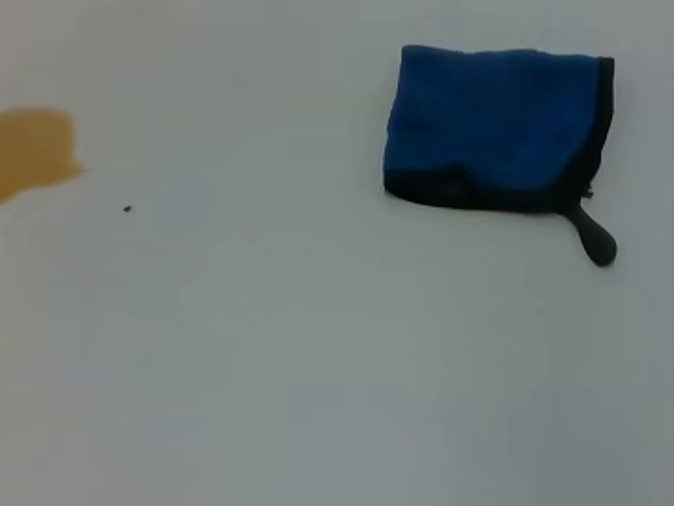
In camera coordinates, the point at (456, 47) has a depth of 662 millimetres.
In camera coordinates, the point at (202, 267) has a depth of 580 millimetres.
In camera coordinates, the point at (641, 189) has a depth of 596 millimetres.
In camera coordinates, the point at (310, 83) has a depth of 650 millimetres.
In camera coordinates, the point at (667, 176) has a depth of 601 millimetres.
